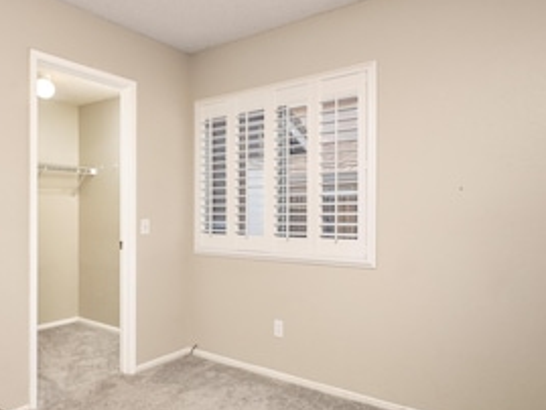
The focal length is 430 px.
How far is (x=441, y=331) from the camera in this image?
8.31 feet

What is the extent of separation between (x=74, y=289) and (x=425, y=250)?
4.18m

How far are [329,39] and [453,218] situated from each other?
4.96ft

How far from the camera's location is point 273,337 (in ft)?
10.9

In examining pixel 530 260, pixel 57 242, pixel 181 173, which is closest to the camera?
pixel 530 260

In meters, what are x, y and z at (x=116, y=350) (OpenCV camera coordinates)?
(-1.42, 1.35, 4.01)

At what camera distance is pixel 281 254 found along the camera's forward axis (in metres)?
3.29

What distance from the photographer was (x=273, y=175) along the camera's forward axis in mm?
3349

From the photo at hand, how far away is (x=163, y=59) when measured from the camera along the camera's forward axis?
371cm

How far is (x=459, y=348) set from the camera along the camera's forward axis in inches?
97.0

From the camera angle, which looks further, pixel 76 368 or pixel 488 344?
pixel 76 368

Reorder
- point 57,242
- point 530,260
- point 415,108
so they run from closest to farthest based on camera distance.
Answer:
point 530,260 < point 415,108 < point 57,242

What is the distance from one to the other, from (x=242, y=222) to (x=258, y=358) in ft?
3.58

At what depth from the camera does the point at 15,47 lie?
276cm

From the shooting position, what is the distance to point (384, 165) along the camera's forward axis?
2776mm

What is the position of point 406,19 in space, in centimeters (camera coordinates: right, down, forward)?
(85, -115, 272)

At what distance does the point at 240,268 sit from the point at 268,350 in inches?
26.8

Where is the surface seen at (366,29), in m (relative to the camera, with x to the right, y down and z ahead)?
(0.63, -1.16, 2.90)

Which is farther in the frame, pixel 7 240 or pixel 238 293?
pixel 238 293

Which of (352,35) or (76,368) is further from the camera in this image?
(76,368)

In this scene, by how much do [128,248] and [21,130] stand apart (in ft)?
3.69

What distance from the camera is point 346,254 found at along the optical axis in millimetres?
2961

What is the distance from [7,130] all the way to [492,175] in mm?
2876
